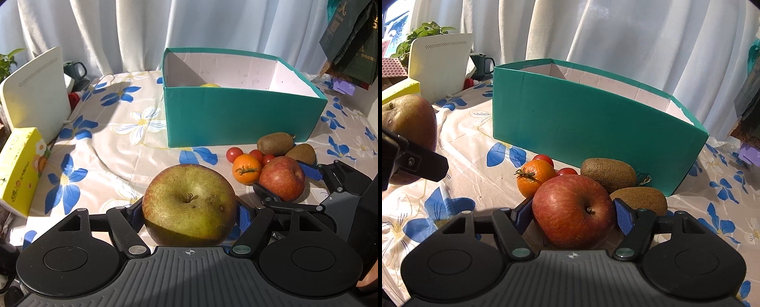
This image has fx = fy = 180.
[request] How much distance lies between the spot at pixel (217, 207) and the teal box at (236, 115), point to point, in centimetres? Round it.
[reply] 17 centimetres.
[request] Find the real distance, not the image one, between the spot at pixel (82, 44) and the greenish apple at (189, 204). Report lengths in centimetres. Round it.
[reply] 56 centimetres.
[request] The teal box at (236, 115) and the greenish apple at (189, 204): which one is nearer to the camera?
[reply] The greenish apple.
